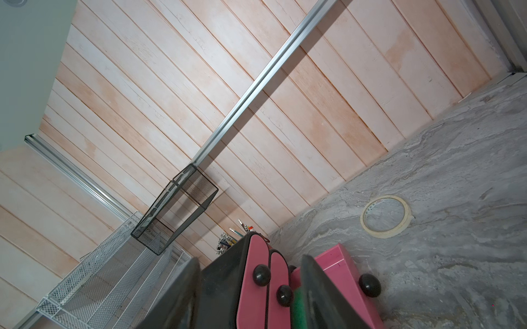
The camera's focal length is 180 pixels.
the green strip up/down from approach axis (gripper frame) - Down: 29 centimetres
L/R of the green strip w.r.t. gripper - Right
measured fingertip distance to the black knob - 24 centimetres
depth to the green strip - 34 centimetres
